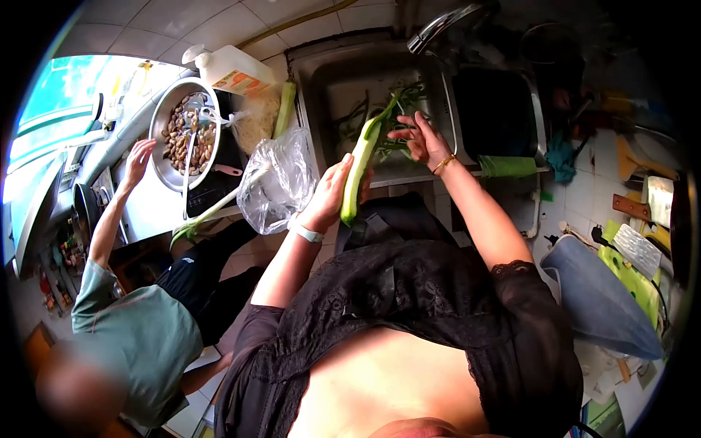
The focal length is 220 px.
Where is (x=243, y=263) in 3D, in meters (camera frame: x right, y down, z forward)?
(-0.581, 0.177, 1.137)

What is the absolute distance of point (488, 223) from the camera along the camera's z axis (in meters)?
0.338

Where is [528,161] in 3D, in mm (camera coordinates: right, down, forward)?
(555, -215, 495)

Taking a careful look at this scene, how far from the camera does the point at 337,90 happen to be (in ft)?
2.116

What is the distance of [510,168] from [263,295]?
68.7 centimetres

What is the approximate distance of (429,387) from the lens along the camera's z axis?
16.3 centimetres

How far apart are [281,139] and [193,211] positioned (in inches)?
16.22

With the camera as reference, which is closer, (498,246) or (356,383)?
(356,383)

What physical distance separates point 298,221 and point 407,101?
0.568m

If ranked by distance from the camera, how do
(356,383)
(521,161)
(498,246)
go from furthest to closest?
(521,161) → (498,246) → (356,383)

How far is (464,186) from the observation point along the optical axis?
366 millimetres

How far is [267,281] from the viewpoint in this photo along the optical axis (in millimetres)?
383

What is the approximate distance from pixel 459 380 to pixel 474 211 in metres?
0.295

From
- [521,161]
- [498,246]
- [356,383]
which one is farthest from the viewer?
[521,161]

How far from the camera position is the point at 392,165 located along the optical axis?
74.0 cm

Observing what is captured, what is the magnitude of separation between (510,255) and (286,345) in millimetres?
361

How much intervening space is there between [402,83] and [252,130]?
1.678 feet

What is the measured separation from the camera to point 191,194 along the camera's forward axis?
0.611 metres

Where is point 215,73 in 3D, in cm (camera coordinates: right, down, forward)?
(-27.5, -32.6, 31.3)

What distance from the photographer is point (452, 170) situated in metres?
0.379

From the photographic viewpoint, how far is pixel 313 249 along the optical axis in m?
0.403

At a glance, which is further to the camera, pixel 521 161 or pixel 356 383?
pixel 521 161
